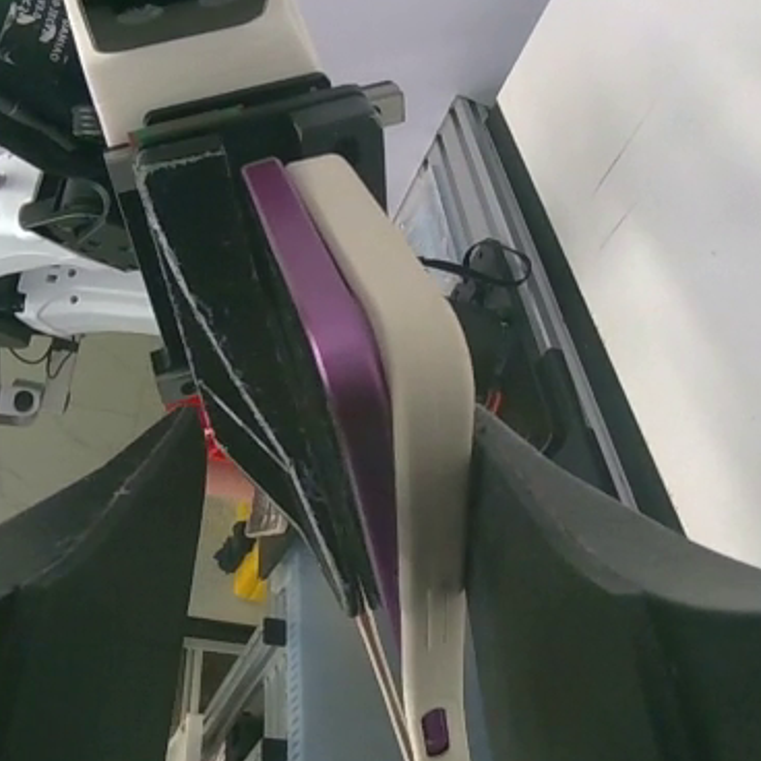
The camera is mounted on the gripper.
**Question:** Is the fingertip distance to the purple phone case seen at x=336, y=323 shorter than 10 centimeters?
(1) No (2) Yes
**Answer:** (2) Yes

